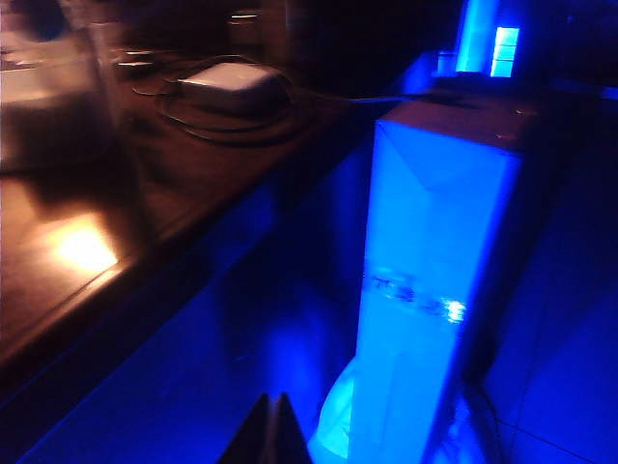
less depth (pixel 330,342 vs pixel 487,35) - Pixel 487,35
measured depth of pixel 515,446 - 36.4 in
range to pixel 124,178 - 14.9 in
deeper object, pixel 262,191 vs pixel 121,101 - Pixel 121,101
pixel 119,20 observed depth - 29.4 in
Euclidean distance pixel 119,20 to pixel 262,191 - 22.1 in
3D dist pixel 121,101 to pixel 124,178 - 6.1 in
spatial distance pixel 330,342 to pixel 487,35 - 24.3 in
